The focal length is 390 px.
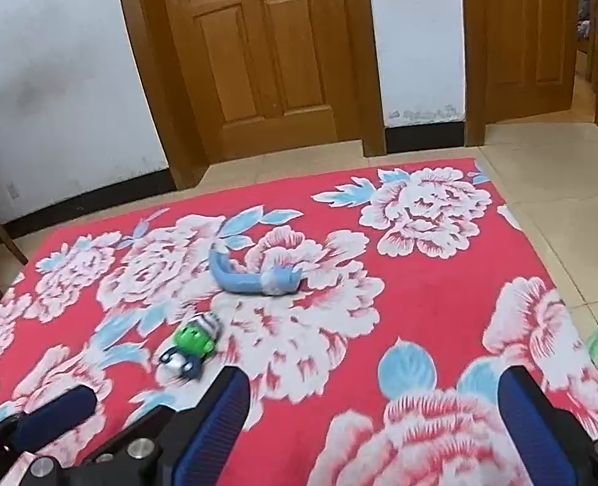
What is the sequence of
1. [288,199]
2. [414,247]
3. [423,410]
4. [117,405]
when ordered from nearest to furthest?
[423,410] → [117,405] → [414,247] → [288,199]

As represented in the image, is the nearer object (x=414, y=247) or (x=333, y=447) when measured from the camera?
(x=333, y=447)

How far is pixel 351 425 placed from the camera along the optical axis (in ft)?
0.565

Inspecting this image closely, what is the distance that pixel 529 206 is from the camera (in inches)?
44.65

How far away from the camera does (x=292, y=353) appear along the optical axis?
21.5 centimetres

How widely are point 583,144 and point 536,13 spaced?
0.717m

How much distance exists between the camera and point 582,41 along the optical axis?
6.397ft

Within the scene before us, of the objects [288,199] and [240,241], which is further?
[288,199]

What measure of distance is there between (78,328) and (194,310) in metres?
0.117

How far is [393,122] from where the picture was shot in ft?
4.985

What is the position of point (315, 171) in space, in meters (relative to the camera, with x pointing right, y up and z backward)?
(0.066, 0.300, -1.602)

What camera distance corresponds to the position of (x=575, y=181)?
119.9 cm

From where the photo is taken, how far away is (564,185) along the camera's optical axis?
118.8cm

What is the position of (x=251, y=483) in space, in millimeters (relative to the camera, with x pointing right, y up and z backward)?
(-28, -113, -158)

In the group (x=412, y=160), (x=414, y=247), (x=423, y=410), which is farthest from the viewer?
(x=412, y=160)

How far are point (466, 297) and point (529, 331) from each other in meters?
0.046

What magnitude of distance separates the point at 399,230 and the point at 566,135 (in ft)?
5.931

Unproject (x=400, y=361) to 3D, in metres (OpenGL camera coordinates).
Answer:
(0.053, -0.064, -0.195)

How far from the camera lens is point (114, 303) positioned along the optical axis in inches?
11.70

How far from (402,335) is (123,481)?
0.175 meters

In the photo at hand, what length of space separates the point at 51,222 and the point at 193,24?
1.324 meters

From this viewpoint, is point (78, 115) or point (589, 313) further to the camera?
point (78, 115)

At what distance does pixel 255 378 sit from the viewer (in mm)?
209
